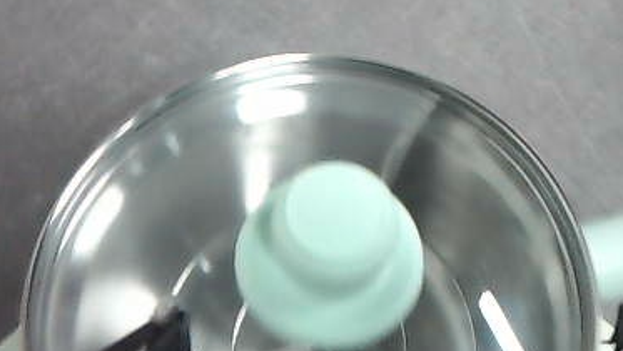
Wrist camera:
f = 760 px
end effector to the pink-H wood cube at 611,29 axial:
No pink-H wood cube visible.
fingertip advance needed to reach the green knob at 329,254:
5.5 cm.
